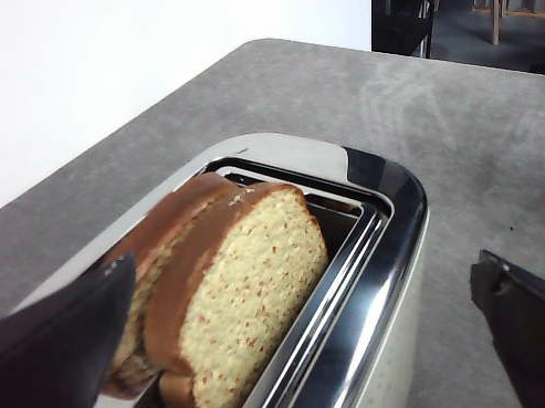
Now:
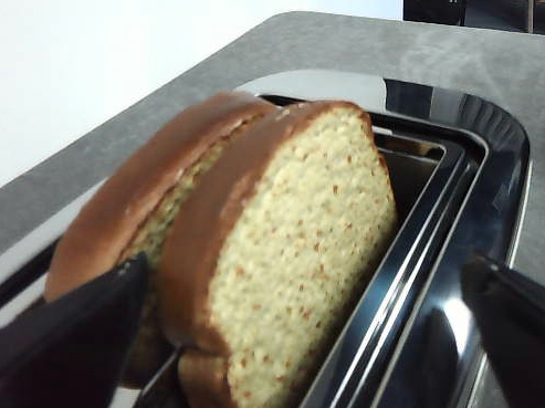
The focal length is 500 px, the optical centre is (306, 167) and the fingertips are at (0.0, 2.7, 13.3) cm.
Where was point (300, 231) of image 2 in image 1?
[246, 284]
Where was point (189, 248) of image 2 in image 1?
[167, 304]
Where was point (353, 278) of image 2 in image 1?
[290, 311]
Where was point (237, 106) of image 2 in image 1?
[204, 190]
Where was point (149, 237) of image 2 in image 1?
[141, 293]
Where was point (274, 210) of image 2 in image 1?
[227, 273]
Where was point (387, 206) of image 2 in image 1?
[319, 253]
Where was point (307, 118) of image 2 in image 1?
[252, 204]
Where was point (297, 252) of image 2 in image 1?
[244, 299]
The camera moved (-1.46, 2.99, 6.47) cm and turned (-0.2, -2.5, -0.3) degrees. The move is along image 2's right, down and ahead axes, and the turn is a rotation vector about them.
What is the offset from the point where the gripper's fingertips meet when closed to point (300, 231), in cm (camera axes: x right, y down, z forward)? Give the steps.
Match in image 1: (246, 284)
Lens distortion: small
With the camera's turn undone = (246, 284) rotated by (0.2, 2.5, 0.3) degrees = (267, 281)
Disparity in y = 281 - 231 = 50 px
Pixels from centre = 281 - 167 = 114 px
Depth = (focal length * move down - pixels from centre * move ahead) / disparity = (500 * 2.99 - 114 * 6.47) / 50 = (1495 - 737.58) / 50 = 757.42 / 50 = 15.1 cm
Right of the camera = (x - centre x) * depth / focal length = (300 - 306) * 15.1 / 500 = -0.2 cm
Down from the camera = (y - centre y) * depth / focal length = (231 - 167) * 15.1 / 500 = 1.9 cm
From the fingertips = (right, down, depth) - fingertips = (-0.2, 1.9, 15.1) - (0.0, 2.7, 13.3) = (-0.2, -0.8, 1.8) cm
Would closing now pinch that exact spot? no
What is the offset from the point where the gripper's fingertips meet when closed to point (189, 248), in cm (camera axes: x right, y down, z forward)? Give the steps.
Match in image 1: (167, 304)
Lens distortion: small
With the camera's turn undone = (167, 304) rotated by (0.2, 2.5, 0.3) degrees = (190, 300)
Disparity in y = 300 - 248 = 52 px
Pixels from centre = 300 - 167 = 133 px
Depth = (focal length * move down - pixels from centre * move ahead) / disparity = (500 * 2.99 - 133 * 6.47) / 52 = (1495 - 860.51) / 52 = 634.49 / 52 = 12.2 cm
Right of the camera = (x - centre x) * depth / focal length = (189 - 306) * 12.2 / 500 = -2.9 cm
Down from the camera = (y - centre y) * depth / focal length = (248 - 167) * 12.2 / 500 = 2.0 cm
From the fingertips = (right, down, depth) - fingertips = (-2.9, 2.0, 12.2) - (0.0, 2.7, 13.3) = (-2.9, -0.7, -1.1) cm
Would closing now pinch that exact spot? maybe
